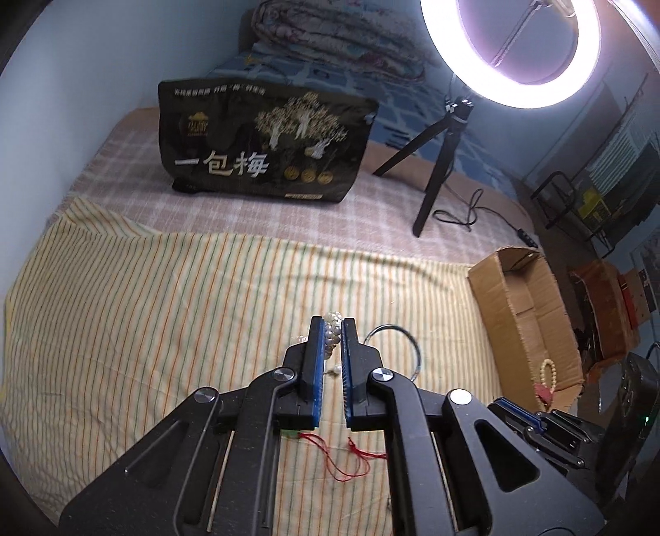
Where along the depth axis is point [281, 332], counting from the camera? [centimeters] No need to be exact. 23 cm
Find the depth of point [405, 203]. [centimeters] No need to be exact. 38 cm
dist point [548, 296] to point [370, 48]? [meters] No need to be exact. 0.98 m
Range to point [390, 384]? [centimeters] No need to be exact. 7 cm
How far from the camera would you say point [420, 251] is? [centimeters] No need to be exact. 34 cm
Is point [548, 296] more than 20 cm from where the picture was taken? Yes
